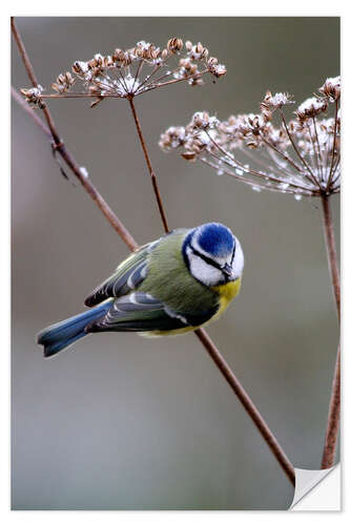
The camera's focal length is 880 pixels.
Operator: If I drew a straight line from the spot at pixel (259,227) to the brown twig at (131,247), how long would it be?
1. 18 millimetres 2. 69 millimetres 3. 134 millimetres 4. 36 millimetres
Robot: 2. 69 millimetres
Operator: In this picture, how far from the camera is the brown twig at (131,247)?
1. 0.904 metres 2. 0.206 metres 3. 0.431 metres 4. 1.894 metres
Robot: 3. 0.431 metres
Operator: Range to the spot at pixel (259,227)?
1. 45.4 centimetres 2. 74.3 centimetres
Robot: 1. 45.4 centimetres
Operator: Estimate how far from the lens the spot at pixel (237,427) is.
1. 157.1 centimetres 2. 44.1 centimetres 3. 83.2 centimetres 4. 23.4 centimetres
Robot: 2. 44.1 centimetres
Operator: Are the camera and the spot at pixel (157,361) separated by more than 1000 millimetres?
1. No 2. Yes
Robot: 1. No
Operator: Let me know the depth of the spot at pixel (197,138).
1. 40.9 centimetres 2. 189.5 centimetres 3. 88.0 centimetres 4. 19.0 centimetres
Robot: 1. 40.9 centimetres
